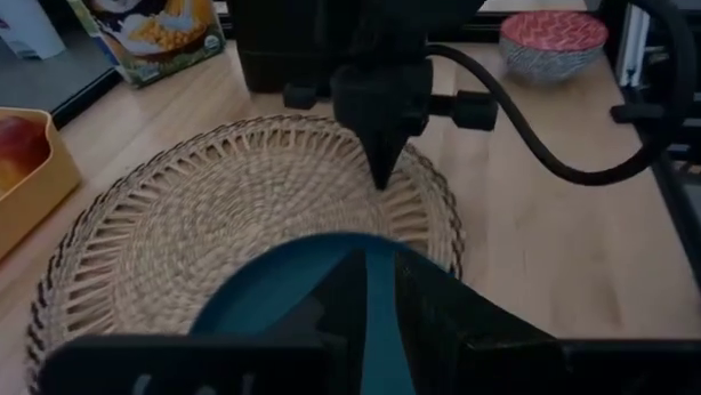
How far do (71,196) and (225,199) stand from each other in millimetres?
187

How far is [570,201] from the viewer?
0.339 meters

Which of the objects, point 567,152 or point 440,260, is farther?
point 567,152

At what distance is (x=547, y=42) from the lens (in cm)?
45.5

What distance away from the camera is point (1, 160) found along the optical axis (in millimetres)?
355

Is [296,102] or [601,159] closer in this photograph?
[296,102]

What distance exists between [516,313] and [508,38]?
13.55 inches

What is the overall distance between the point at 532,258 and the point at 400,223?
113 mm

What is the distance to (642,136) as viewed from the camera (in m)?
0.392

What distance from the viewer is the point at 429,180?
1.209ft

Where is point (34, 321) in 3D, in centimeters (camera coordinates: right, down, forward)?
(-25.7, 10.1, 29.6)

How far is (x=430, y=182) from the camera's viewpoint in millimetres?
367

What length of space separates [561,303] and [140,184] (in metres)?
0.424

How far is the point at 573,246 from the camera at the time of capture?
305 mm

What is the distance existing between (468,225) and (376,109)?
0.139m

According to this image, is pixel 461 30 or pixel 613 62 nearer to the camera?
pixel 613 62

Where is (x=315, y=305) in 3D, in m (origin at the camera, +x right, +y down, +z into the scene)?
(-0.007, 0.020, 0.070)

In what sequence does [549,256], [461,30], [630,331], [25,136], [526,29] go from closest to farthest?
[630,331] → [549,256] → [25,136] → [526,29] → [461,30]

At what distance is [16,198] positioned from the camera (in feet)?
1.162

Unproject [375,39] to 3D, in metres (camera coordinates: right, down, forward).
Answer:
(0.018, -0.114, 0.267)

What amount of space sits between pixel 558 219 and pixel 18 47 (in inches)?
156.18

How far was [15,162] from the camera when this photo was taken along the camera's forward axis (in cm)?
36.2

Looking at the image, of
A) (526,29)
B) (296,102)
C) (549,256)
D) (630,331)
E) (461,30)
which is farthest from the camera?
(461,30)
